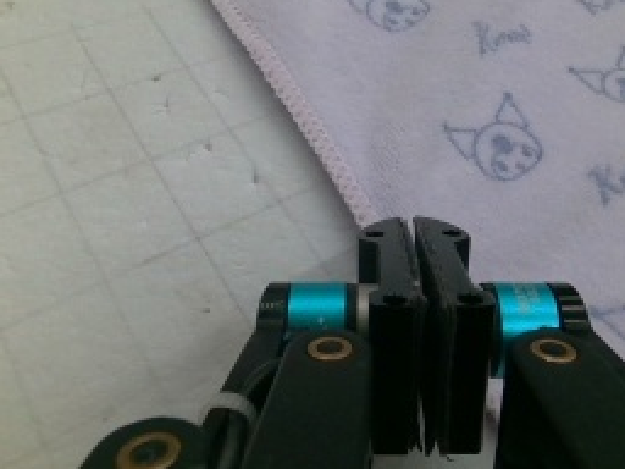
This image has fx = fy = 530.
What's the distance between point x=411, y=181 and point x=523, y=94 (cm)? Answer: approximately 5.3 centimetres
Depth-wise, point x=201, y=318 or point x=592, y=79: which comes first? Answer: point x=201, y=318
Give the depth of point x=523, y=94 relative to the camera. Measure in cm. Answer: approximately 15.4 centimetres
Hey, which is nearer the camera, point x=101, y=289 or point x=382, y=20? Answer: point x=101, y=289
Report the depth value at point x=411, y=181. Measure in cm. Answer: approximately 13.2 centimetres
